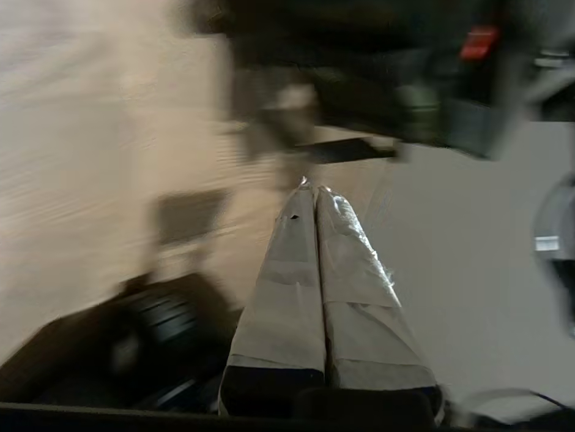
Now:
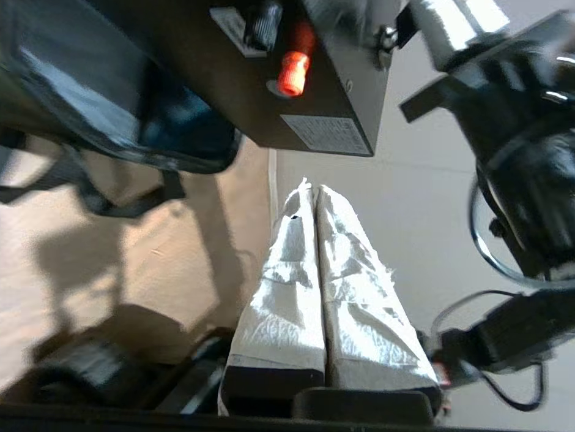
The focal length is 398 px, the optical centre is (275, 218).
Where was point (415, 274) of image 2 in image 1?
[463, 344]
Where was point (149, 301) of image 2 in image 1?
[224, 274]
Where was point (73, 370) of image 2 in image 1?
[148, 314]
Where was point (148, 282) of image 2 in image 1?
[226, 259]
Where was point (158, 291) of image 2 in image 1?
[229, 269]
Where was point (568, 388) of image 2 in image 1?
out of view
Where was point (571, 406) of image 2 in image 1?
out of view
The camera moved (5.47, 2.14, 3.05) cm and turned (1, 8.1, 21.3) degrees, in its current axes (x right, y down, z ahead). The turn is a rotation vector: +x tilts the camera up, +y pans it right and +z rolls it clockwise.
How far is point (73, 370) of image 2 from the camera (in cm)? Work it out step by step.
Same point in image 1: (148, 314)
Lens distortion: small
Without the rotation = (148, 314) rotated by (-1, -8.1, -21.3) degrees = (132, 379)
Parallax in x = 132 - 73 = 59 px
Pixels from centre = 132 - 275 = -143 px
Depth = (focal length × move right - pixels from centre × move ahead) / parallax = (398 × 5.47 - (-143) × 3.05) / 59 = (2177.06 - (-436.15)) / 59 = 2613.21 / 59 = 44.3 cm
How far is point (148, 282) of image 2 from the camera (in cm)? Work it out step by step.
Same point in image 1: (226, 259)
Lens distortion: small
Without the rotation = (226, 259) rotated by (-1, -8.1, -21.3) degrees = (189, 293)
Parallax in x = 189 - 148 = 41 px
Pixels from centre = 189 - 275 = -86 px
Depth = (focal length × move right - pixels from centre × move ahead) / parallax = (398 × 5.47 - (-86) × 3.05) / 41 = (2177.06 - (-262.3)) / 41 = 2439.36 / 41 = 59.5 cm
